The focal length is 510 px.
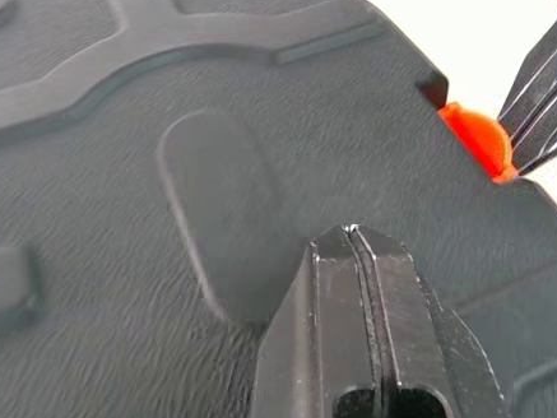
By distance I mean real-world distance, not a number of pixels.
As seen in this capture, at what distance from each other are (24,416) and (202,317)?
0.034 metres

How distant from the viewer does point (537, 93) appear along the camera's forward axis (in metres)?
0.137

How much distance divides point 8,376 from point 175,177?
0.166 ft

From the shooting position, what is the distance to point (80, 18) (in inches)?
5.90

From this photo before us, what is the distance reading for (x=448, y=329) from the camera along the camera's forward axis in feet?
0.218

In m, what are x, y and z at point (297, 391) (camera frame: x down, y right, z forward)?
(0.021, 0.002, 0.058)

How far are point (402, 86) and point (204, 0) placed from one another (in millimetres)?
65

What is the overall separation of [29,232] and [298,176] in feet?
0.193

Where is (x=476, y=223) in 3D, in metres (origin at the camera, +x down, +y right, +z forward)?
(0.003, 0.043, 0.107)

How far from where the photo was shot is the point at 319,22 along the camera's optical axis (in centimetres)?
14.1

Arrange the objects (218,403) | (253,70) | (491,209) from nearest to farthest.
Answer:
(218,403) < (491,209) < (253,70)

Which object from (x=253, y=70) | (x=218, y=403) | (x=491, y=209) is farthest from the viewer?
(x=253, y=70)

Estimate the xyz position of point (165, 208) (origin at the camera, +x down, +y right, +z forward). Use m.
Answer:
(0.000, -0.024, 0.112)

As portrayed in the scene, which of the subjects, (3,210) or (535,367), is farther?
(3,210)

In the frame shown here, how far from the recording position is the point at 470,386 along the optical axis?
5.8cm

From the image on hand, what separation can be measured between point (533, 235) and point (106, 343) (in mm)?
89

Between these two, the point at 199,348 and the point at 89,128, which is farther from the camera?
the point at 89,128

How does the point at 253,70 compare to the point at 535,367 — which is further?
the point at 253,70

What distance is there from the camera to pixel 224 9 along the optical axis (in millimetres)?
148

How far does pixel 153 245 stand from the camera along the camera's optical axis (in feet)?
0.350

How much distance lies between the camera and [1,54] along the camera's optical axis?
14.3 cm

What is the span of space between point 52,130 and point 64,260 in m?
0.037

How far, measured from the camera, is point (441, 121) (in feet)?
0.404
